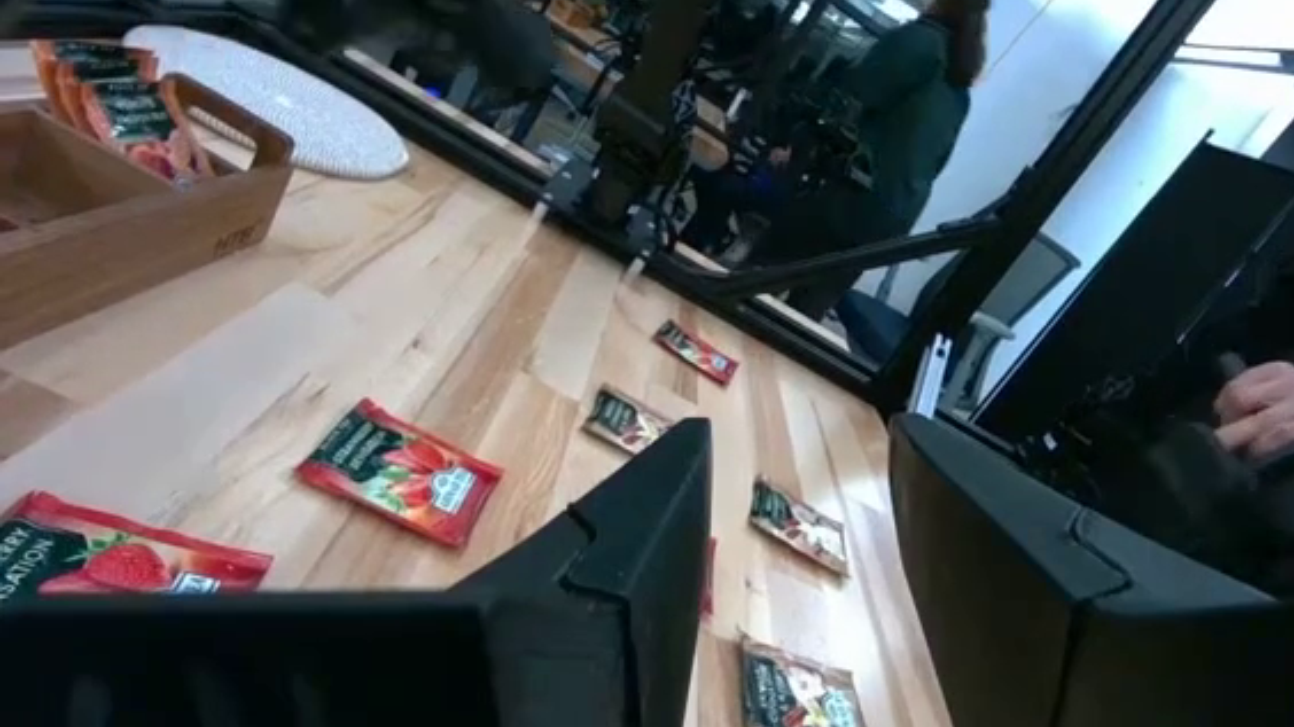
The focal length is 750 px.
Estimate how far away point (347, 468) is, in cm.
31.6
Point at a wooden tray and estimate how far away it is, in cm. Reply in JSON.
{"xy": [108, 232], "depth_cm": 29.4}
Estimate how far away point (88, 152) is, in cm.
32.8
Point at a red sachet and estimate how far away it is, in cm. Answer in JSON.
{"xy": [379, 462], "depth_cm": 33.0}
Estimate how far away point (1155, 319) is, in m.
2.168
